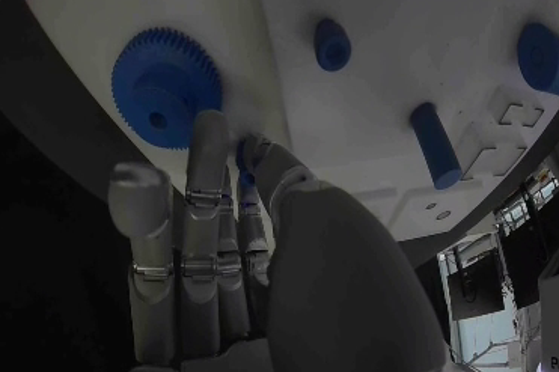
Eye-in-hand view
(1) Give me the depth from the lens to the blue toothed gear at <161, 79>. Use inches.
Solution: About 2.9 inches from the camera.
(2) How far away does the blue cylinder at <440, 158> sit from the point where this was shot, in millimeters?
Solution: Maybe 81 millimeters.
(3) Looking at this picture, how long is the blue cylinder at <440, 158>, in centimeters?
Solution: It measures roughly 3.8 centimeters.
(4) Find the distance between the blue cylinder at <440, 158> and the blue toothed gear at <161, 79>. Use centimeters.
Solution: I'd say 13.5 centimeters.
